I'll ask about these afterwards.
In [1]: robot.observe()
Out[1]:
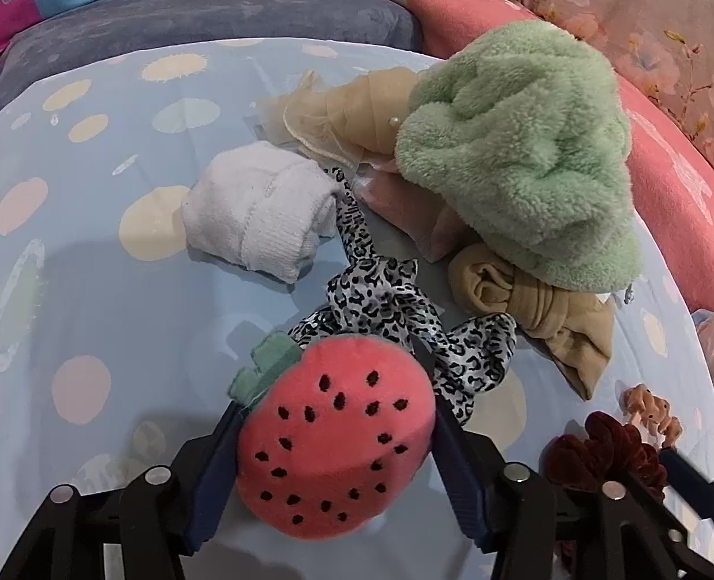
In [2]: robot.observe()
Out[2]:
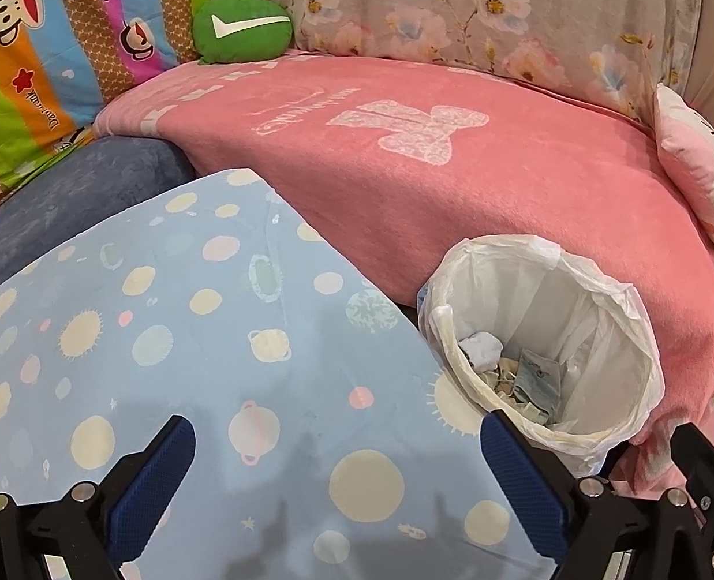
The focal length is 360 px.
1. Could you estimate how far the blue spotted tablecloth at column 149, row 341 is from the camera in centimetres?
30 cm
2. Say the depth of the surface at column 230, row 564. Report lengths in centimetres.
18 cm
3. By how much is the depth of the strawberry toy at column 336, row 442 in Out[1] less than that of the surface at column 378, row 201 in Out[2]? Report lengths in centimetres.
39 cm
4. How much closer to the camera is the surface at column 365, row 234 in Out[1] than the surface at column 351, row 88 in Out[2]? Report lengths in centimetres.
53 cm
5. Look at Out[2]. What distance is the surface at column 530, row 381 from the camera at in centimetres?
43 cm
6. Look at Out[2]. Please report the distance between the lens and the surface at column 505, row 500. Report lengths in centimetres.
21 cm
